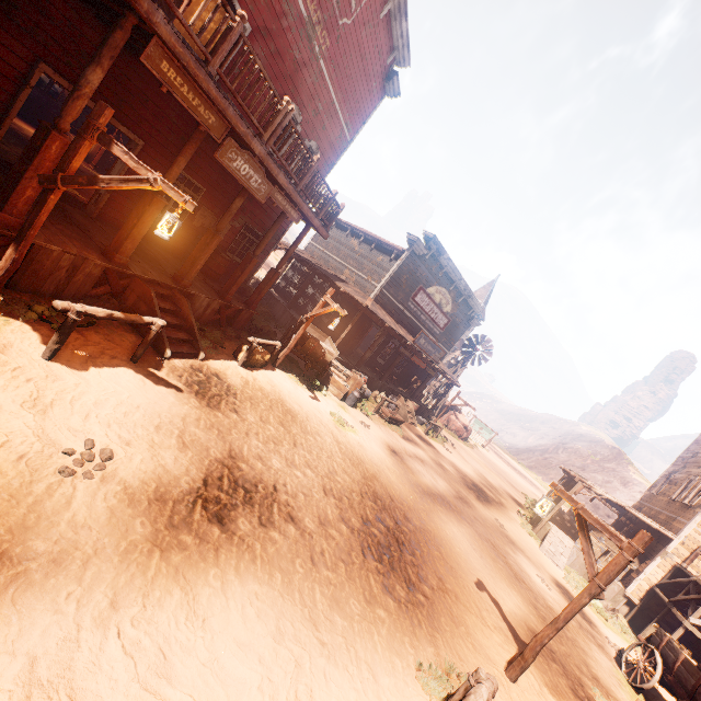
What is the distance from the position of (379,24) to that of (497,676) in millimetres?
18447

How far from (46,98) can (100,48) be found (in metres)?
15.3

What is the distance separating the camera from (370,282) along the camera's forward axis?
1912 centimetres

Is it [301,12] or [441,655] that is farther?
[301,12]

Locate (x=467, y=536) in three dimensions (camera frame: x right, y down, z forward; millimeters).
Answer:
(3570, 5682, 10727)

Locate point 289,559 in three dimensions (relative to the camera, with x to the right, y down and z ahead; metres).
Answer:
(-0.86, 2.94, 4.94)

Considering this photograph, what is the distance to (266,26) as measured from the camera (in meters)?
9.44

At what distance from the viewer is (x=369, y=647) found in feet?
14.9

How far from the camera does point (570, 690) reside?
704cm

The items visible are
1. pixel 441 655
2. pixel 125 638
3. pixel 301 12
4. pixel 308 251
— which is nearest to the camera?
pixel 125 638

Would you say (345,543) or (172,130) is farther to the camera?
(172,130)

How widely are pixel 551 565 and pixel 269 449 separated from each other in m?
14.3

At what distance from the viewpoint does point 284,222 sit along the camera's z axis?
1581cm

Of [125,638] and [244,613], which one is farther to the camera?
[244,613]

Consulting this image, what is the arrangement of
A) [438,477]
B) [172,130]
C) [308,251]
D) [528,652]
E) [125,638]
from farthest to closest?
[308,251], [438,477], [172,130], [528,652], [125,638]

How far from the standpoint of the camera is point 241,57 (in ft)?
20.4

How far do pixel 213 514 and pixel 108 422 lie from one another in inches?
75.5

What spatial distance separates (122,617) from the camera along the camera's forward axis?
3.03 metres

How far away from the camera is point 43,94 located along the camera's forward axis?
1494 cm

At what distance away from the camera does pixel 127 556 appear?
11.4 feet

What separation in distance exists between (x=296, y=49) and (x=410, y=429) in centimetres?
1682

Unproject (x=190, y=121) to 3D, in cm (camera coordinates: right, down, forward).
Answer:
(-433, -619, 946)

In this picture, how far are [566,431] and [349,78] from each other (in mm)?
80213
